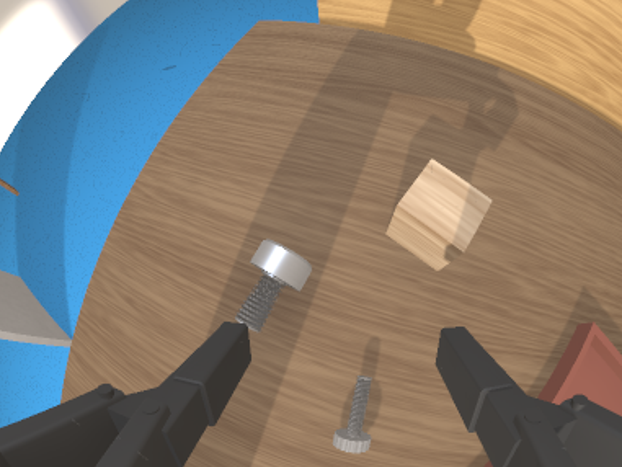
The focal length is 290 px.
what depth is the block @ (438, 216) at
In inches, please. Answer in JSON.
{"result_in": 4.8}
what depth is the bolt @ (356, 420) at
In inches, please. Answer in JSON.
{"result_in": 4.8}
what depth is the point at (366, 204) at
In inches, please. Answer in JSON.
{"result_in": 6.8}
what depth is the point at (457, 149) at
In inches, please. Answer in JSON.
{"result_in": 7.1}
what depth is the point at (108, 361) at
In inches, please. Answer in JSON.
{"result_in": 6.2}
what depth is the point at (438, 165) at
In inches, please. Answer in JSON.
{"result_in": 5.2}
